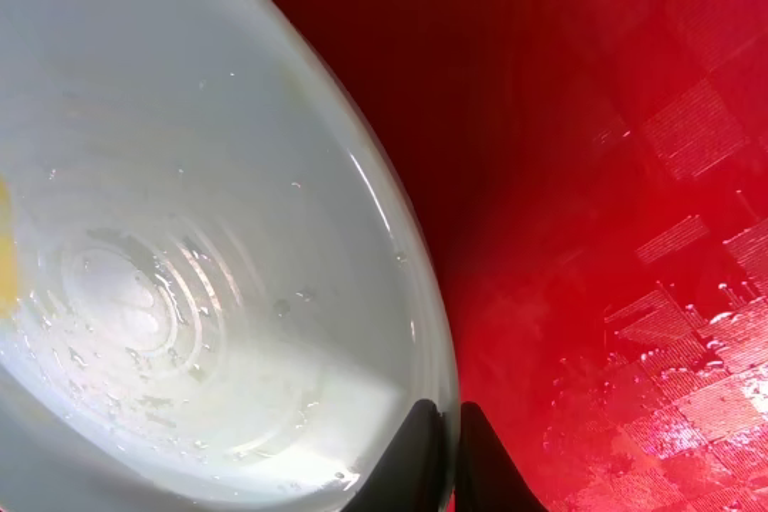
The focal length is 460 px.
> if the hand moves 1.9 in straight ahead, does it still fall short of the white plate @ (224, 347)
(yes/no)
no
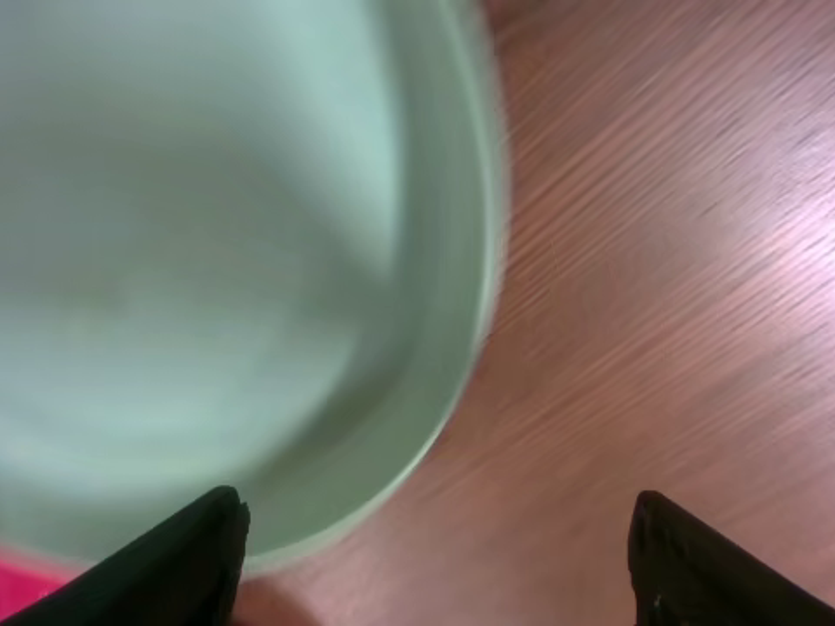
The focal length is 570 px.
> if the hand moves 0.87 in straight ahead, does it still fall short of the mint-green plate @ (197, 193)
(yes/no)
yes
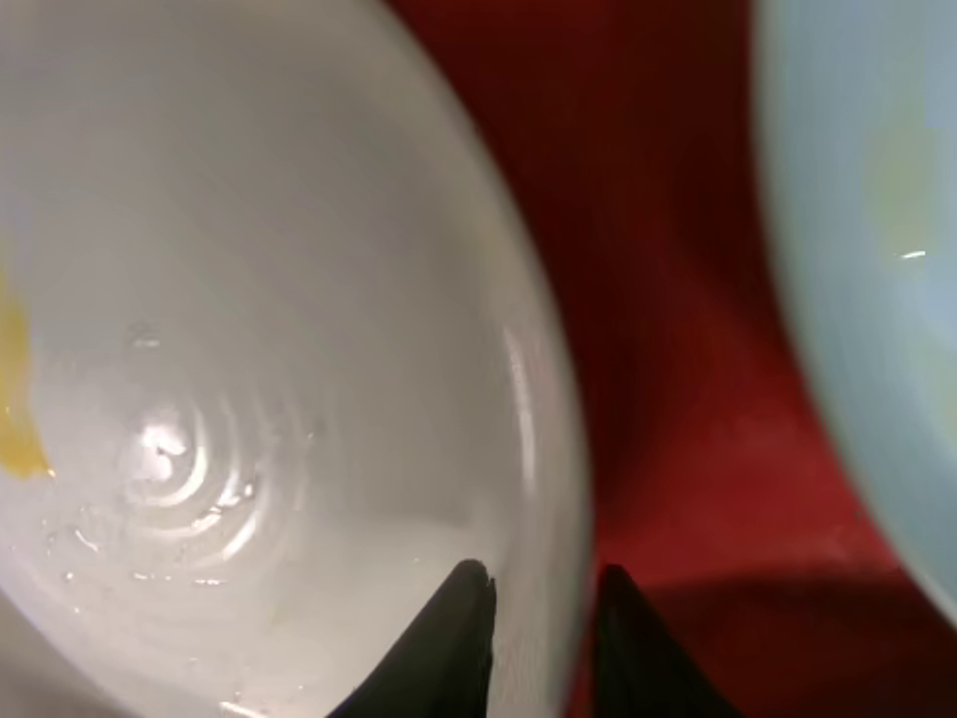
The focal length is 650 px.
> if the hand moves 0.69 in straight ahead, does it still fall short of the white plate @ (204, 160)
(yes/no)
yes
